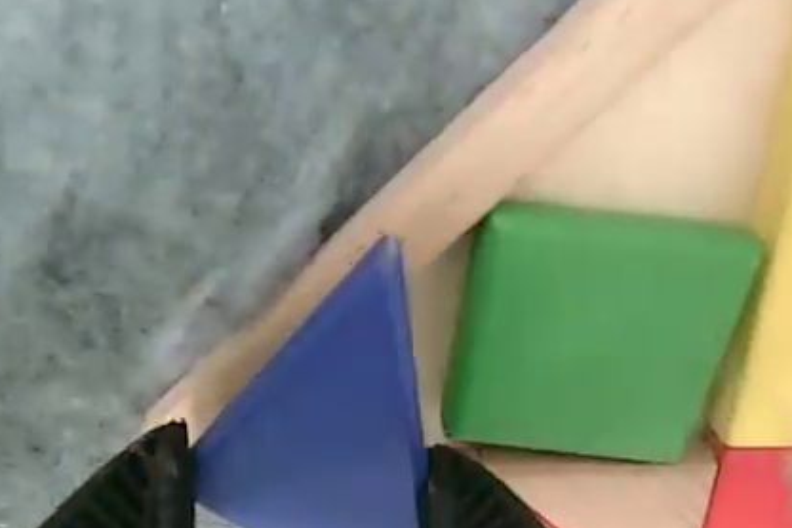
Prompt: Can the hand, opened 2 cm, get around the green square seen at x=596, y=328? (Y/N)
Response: N.

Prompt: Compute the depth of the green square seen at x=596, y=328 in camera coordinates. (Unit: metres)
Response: Around 0.117 m.

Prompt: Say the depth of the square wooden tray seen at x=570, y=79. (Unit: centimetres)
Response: Around 10.4 cm.

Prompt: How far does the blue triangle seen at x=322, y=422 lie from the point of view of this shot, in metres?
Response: Around 0.115 m.

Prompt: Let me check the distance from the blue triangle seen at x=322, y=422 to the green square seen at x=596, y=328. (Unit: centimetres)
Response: Around 3.9 cm.

